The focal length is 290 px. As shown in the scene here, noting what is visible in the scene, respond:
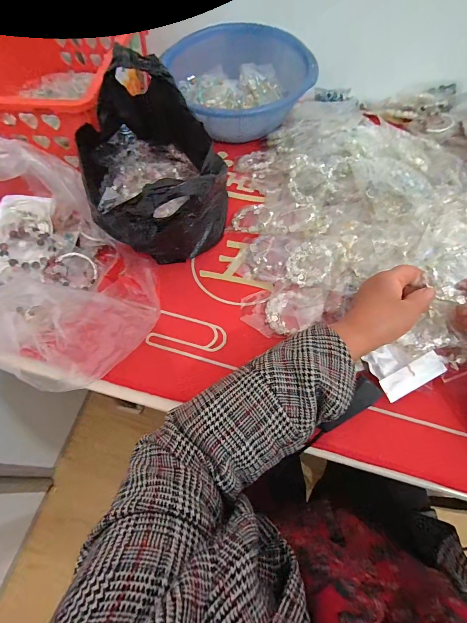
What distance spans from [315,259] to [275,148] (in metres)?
0.251

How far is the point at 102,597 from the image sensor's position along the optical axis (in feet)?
0.519

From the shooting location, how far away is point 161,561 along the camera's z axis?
0.589 ft

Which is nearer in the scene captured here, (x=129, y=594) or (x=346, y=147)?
(x=129, y=594)

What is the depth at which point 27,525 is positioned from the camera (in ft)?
2.725

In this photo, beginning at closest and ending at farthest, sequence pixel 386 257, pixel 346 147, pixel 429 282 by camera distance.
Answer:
pixel 429 282
pixel 386 257
pixel 346 147

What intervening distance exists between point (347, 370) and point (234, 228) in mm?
275

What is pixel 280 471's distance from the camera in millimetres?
554

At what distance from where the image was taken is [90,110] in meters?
0.369

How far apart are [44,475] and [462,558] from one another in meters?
1.025

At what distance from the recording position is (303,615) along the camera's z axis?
176 mm

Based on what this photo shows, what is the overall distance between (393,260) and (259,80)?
41.5cm

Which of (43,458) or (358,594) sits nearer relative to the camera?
(358,594)

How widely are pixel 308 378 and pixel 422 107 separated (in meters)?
0.599

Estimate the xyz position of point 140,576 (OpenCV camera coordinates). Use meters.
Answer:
(-0.053, 0.152, 0.169)

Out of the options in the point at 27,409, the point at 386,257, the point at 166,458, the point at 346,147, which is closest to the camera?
the point at 166,458

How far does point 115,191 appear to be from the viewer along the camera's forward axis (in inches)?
15.54

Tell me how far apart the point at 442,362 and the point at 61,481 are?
1.107m

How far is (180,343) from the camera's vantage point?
1.198ft

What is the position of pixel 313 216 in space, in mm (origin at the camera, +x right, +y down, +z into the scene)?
(111, -133, 413)

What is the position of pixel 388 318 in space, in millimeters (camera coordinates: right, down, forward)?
(155, 7, 295)

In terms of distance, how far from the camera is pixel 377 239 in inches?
15.01

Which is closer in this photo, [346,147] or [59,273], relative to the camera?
[59,273]
